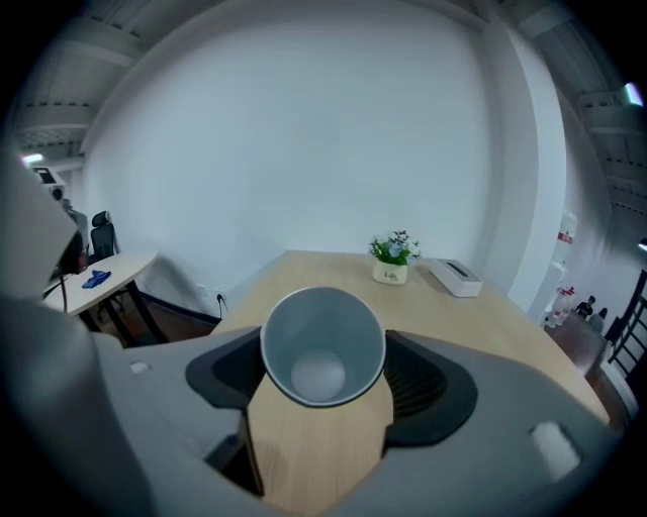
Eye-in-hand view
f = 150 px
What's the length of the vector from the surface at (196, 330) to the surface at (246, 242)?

1085 millimetres

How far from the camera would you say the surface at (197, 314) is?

1148 millimetres

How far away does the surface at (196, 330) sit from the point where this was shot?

1082 millimetres

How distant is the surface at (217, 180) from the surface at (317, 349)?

973 millimetres

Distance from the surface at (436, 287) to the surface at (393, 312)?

250 millimetres

